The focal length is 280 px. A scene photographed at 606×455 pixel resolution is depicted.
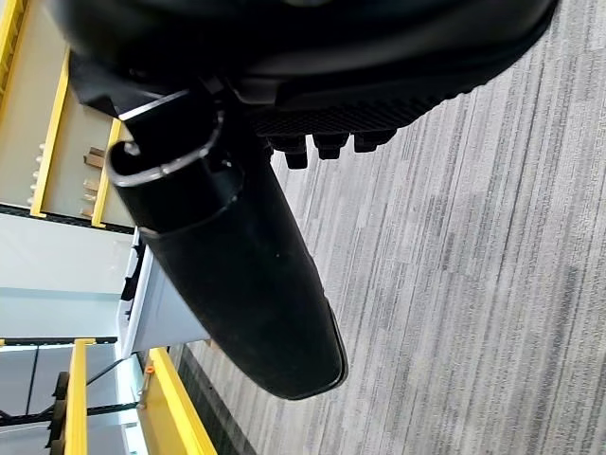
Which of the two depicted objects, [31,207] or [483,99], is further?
[31,207]

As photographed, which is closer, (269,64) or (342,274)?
(269,64)

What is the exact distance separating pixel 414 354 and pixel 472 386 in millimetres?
129

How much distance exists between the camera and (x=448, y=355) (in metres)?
0.60

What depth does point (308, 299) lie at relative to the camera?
68mm

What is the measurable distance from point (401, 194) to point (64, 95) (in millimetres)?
2698

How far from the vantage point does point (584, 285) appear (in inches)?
17.93

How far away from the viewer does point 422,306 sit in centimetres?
66.5

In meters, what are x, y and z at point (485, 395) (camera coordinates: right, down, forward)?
(0.353, 0.307, 0.537)

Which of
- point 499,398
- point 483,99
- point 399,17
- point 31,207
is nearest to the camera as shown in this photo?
point 399,17

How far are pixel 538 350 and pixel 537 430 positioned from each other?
132mm

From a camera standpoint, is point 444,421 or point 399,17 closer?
point 399,17

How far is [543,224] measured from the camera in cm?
51.3

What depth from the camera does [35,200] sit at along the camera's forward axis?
7.036 feet

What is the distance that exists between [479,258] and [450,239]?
7.4 centimetres

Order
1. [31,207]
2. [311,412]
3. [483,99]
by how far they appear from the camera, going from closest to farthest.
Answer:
[483,99]
[311,412]
[31,207]

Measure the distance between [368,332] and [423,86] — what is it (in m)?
0.79

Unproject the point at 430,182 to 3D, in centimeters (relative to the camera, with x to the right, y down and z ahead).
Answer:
(32.4, -12.9, 70.4)

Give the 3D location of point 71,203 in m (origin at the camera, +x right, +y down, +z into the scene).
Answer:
(-1.958, -0.265, 2.457)

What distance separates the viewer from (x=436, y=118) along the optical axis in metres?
0.72

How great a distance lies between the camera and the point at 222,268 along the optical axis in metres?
0.06

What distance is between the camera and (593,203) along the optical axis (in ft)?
1.52

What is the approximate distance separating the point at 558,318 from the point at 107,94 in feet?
2.15
